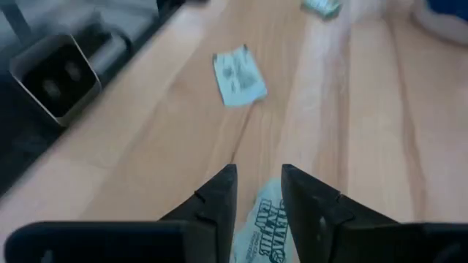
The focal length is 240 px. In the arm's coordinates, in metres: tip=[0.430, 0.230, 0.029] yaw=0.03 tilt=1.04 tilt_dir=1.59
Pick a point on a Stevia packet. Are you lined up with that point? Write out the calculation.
Stevia packet: at (261, 226)
Where the gripper would land if it went straight down: (253, 199)
Gap right in the picture ≈ 0.004 m
Gap up in the picture ≈ -0.014 m
Picture right, in the arm's axes = (cos(yaw), sin(yaw)) = (cos(0.03), sin(0.03)) = (1.000, 0.030)
Picture up, in the arm's axes = (-sin(yaw), cos(yaw)) = (-0.030, 1.000)
Move = gap right * picture right + gap up * picture up = 0.004 * (1.000, 0.030) + (-0.014) * (-0.030, 1.000) = (0.004, -0.014) m
New position = tip + move = (0.430, 0.230) + (0.004, -0.014) = (0.434, 0.216) m
Length of the move = sqrt(0.004^2 + (-0.014)^2) = 0.015 m
Lined up (within 0.02 m)? 0.015 < 0.02, so yes
